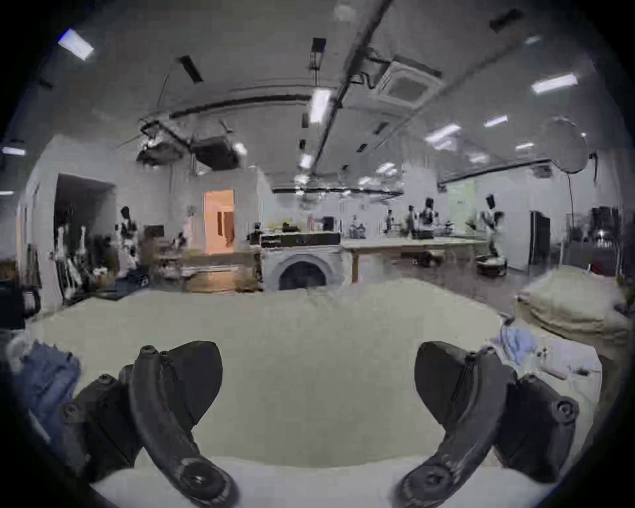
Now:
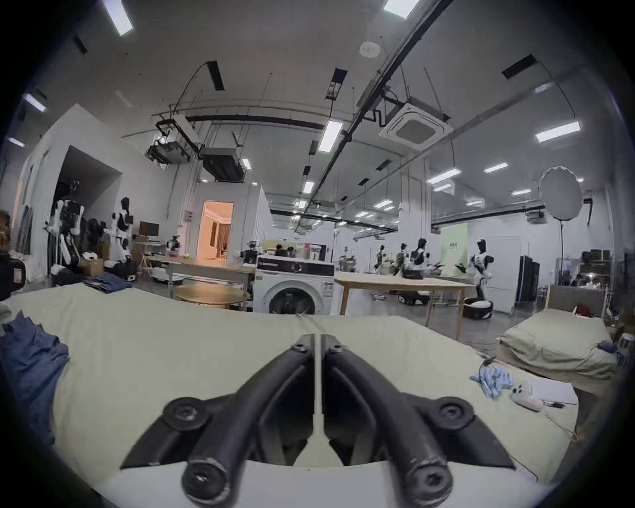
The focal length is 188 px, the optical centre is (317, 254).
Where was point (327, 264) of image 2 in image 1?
[332, 233]
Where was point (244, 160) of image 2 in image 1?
[237, 145]
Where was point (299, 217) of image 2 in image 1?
[302, 193]
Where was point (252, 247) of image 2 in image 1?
[257, 229]
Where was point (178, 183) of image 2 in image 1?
[175, 181]
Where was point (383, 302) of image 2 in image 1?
[397, 265]
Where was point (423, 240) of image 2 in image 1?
[430, 200]
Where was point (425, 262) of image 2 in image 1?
[435, 222]
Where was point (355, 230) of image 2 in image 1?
[361, 197]
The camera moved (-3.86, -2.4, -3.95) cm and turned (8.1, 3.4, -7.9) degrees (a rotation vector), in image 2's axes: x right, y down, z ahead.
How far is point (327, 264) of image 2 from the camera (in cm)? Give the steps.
Match in image 1: (332, 233)
Lens distortion: small
Corrected for the turn = (332, 233) rotated by (-8.1, -3.4, 7.9) degrees = (322, 261)
Parallax in x = 322 - 327 = -5 px, too small to triangulate
Depth ≈ 140.0 cm
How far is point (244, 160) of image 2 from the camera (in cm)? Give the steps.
Match in image 1: (237, 145)
Lens distortion: too large to triangulate
Depth ≈ 763.2 cm
